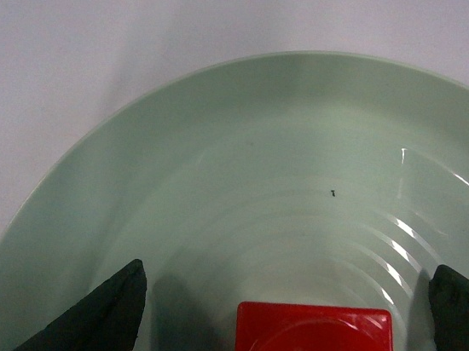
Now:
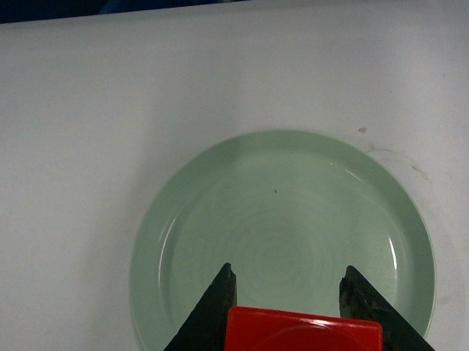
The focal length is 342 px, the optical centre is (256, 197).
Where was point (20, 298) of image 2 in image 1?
out of view
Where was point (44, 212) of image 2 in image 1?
out of view
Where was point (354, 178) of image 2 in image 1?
[436, 168]
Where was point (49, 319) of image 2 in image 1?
out of view
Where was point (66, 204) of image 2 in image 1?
out of view
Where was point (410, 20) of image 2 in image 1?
out of view
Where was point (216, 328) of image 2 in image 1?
on the gripper
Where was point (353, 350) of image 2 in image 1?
on the gripper
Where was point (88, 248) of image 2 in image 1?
out of view
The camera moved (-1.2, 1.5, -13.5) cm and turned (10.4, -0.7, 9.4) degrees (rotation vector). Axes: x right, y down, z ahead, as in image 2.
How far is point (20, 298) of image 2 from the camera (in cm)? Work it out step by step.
In image 1: out of view, so can't triangulate
Estimated depth ≈ 23.9 cm
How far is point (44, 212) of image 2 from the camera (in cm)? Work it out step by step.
In image 1: out of view, so can't triangulate
Estimated depth ≈ 26.9 cm
